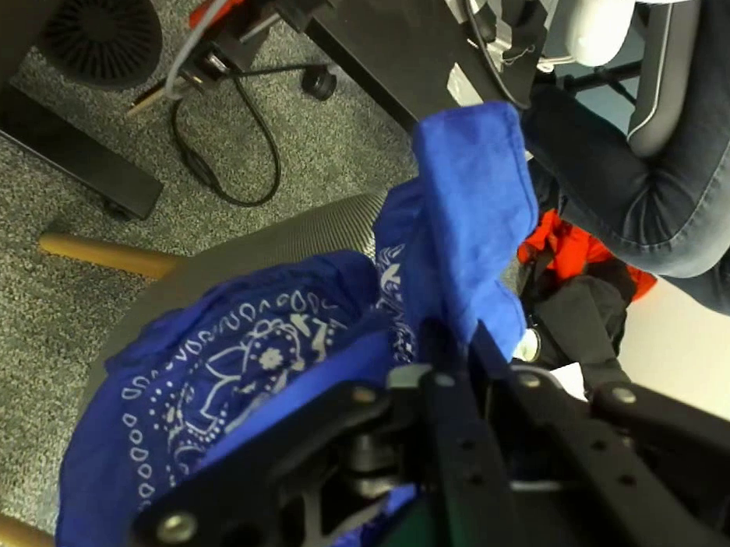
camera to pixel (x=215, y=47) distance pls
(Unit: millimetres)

~303 millimetres

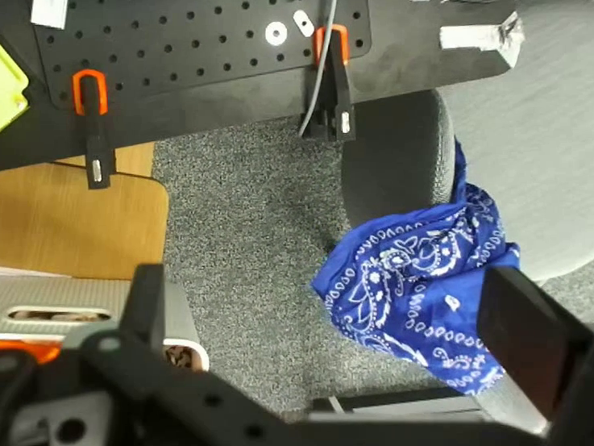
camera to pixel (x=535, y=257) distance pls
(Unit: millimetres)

~1025 millimetres

